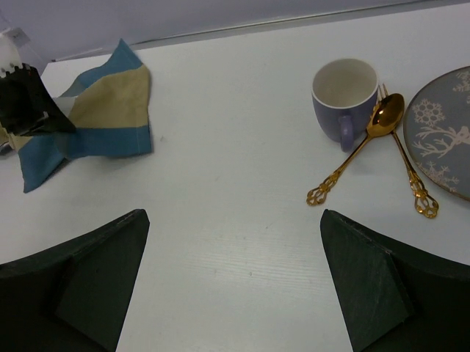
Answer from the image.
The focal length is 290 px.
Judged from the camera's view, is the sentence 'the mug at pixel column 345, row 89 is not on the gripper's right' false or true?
false
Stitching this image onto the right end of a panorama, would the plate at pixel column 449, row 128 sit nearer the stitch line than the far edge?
no
